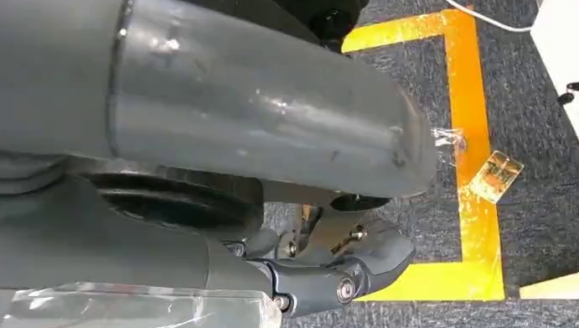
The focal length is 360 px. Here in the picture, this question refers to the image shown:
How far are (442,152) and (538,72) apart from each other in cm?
24.8

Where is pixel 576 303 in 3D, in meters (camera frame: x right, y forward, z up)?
(0.456, 0.529, -0.221)

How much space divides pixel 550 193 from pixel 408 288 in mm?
302

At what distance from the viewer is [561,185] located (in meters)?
0.595

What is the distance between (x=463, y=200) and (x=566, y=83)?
278 mm

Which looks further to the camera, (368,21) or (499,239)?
(368,21)

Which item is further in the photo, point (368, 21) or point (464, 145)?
point (368, 21)

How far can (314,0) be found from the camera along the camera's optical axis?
0.374 meters

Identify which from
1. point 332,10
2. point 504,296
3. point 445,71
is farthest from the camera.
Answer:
point 445,71

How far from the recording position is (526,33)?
2.364 ft

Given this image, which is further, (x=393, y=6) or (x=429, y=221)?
(x=393, y=6)

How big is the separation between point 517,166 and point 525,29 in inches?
12.04

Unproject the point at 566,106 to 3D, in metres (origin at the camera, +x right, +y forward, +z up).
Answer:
(0.509, 0.628, 0.107)

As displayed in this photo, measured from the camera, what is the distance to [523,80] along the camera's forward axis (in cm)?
68.7

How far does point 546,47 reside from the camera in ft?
2.174

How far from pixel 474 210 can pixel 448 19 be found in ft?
1.424

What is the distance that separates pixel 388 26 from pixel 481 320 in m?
0.642

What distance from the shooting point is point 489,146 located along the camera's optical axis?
2.186 feet

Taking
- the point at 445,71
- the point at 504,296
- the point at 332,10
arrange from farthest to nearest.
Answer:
the point at 445,71
the point at 504,296
the point at 332,10

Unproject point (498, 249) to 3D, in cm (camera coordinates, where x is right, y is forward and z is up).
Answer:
(36.5, 59.9, -14.9)

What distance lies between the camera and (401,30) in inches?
32.23

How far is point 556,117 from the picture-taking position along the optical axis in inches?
25.14

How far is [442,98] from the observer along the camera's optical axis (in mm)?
732
